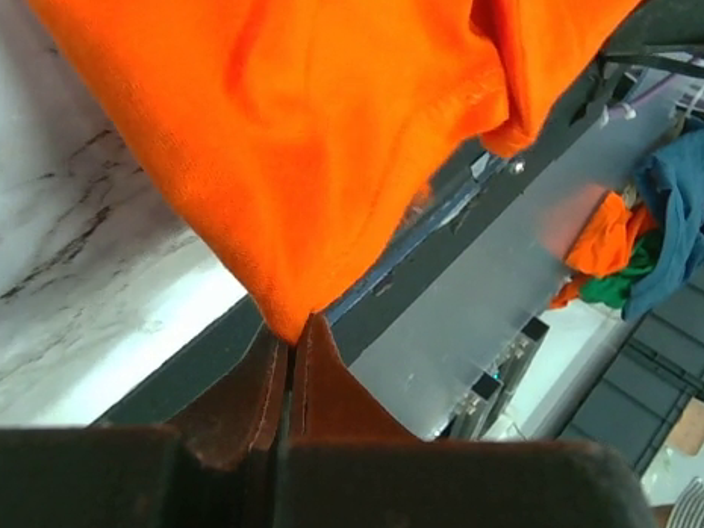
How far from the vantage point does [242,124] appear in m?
0.115

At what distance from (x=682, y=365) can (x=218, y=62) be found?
2.776 metres

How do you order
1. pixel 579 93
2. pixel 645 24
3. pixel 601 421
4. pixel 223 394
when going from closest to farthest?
1. pixel 223 394
2. pixel 645 24
3. pixel 579 93
4. pixel 601 421

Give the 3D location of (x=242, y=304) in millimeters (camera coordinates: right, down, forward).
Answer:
(-39, 14, 208)

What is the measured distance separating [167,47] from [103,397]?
116 millimetres

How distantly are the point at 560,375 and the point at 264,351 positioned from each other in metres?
2.559

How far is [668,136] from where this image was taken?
0.779 meters

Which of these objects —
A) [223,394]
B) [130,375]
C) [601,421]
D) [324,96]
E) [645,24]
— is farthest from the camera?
[601,421]

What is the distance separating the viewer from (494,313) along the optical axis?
57.7cm

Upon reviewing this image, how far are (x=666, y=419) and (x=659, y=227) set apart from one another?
193.7 cm

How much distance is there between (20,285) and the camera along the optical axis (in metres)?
0.128

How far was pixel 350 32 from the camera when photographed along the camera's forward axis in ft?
0.460

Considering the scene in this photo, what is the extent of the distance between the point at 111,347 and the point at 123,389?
23 millimetres

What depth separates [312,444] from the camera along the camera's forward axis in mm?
34

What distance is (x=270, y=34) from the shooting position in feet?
0.376

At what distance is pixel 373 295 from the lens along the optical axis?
29.6cm

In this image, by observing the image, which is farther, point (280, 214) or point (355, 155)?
point (355, 155)

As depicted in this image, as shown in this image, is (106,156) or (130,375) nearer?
(106,156)

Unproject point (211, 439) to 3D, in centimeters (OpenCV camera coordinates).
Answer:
(-1.7, 2.1, 7.2)

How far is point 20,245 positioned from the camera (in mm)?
122

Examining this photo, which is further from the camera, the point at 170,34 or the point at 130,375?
the point at 130,375

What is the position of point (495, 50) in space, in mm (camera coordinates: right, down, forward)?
(42, -63, 175)

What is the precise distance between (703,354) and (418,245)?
2633mm
